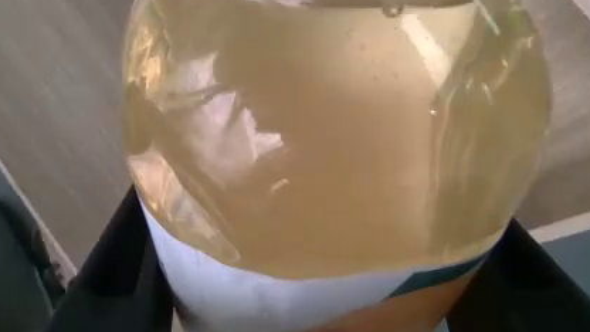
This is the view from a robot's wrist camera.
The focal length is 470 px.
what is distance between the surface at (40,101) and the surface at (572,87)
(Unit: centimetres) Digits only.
49.6
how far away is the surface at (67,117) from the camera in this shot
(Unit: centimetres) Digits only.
39.4
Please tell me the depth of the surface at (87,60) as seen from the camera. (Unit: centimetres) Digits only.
42.4
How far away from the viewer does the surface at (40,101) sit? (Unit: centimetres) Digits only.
39.1
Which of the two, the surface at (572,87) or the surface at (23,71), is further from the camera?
surface at (572,87)
